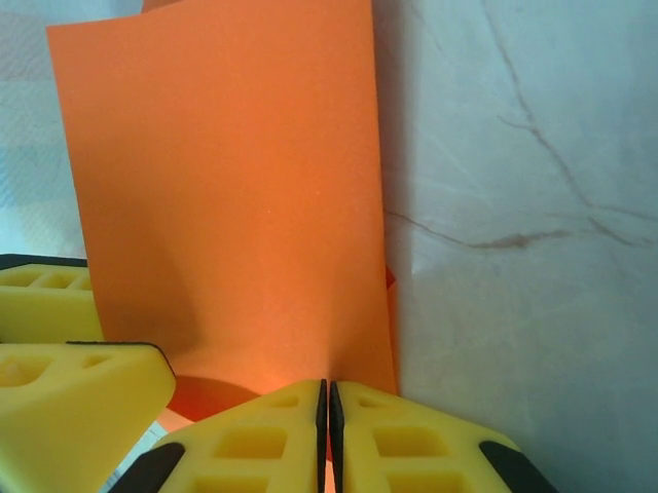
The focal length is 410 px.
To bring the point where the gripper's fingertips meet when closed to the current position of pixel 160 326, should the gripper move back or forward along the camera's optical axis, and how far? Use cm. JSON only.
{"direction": "forward", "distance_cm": 2.4}

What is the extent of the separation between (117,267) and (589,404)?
0.113 meters

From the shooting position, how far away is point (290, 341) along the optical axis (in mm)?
94

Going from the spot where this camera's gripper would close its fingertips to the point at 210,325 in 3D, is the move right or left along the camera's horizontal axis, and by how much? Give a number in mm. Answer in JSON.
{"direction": "left", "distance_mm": 32}

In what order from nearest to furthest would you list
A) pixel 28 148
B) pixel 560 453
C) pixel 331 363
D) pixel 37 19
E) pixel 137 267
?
pixel 560 453
pixel 331 363
pixel 137 267
pixel 37 19
pixel 28 148

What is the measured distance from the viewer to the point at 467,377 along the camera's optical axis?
69 millimetres

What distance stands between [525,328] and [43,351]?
0.101 m

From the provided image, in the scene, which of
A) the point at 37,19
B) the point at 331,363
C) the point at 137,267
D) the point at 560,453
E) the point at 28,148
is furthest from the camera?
the point at 28,148

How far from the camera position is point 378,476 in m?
0.055

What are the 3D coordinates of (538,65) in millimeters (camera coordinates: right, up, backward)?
(26, 22, -49)

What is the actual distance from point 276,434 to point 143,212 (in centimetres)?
6.8

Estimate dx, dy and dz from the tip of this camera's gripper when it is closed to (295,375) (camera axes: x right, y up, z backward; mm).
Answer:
(-8, 5, -4)

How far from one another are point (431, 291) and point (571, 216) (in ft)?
0.081

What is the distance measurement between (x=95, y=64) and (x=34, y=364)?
73 mm

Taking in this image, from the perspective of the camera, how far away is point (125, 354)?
0.095 m

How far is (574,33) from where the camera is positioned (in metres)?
0.046

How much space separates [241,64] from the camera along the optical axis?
78mm

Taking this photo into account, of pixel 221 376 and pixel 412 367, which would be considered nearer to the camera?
pixel 412 367

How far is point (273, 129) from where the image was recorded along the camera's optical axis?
7.8 centimetres

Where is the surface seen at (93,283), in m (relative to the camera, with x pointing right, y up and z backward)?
(-0.068, -0.011, -0.118)

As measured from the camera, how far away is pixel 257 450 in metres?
0.071

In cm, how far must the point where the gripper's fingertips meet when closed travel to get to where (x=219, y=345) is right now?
3.6

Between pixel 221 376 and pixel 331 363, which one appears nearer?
pixel 331 363

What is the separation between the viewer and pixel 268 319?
0.316 feet

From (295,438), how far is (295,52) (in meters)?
0.065

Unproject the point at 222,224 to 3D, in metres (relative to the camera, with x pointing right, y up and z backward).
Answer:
(-0.024, 0.006, -0.095)

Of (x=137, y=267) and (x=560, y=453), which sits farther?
(x=137, y=267)
